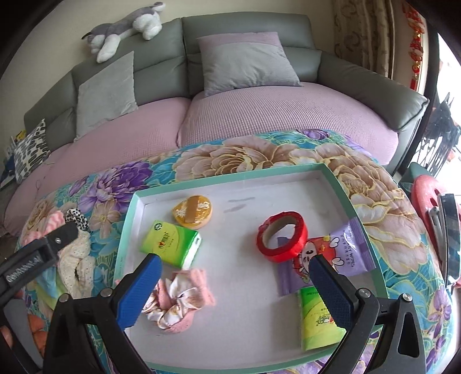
Query: So how far away from us is the red tape roll seen at x=276, y=222 in this picture?
Result: 196 millimeters.
Query: So how far away from us is the tray seen at x=252, y=330 in this picture?
Result: 144 millimeters.
Query: How wide is the red tape roll seen at x=276, y=222, for grasping purposes?
Result: 55 millimeters.
